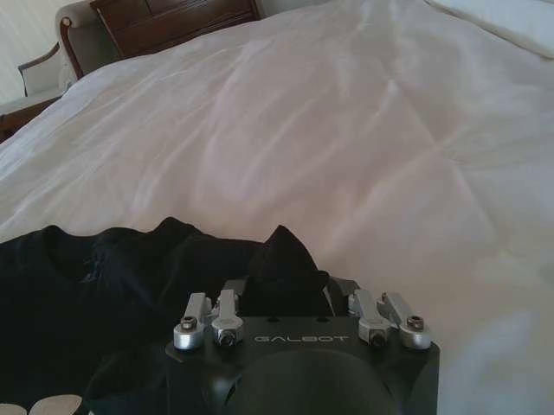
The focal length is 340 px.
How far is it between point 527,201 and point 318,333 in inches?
7.18

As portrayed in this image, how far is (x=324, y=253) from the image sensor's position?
0.810 feet

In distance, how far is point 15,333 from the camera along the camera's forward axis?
28.4 centimetres

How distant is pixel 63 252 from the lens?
1.150ft

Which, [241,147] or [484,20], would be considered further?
[484,20]

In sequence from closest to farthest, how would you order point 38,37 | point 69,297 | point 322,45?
point 69,297, point 322,45, point 38,37

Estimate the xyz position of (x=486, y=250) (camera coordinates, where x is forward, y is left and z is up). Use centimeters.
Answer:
(20.4, -13.0, -2.4)

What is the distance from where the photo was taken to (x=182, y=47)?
40.69 inches

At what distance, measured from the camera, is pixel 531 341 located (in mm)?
156

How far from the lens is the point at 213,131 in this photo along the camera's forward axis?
46.1 cm

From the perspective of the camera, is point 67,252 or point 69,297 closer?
point 69,297

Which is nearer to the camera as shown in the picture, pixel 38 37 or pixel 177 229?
pixel 177 229

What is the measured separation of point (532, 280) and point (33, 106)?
1.735 m

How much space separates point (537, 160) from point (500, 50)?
22.3 centimetres

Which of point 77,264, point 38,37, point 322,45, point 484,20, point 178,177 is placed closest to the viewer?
point 77,264

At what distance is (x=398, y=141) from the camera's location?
320 mm

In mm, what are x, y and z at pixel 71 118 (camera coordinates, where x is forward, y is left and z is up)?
(747, 447, 205)

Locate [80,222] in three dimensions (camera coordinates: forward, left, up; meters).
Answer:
(0.385, 0.220, -0.014)

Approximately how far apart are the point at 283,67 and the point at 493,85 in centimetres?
33.3

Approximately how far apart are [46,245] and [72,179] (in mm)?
159

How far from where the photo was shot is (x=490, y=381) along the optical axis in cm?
14.9

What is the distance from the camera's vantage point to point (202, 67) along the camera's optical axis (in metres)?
0.772

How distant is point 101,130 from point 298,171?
0.467m
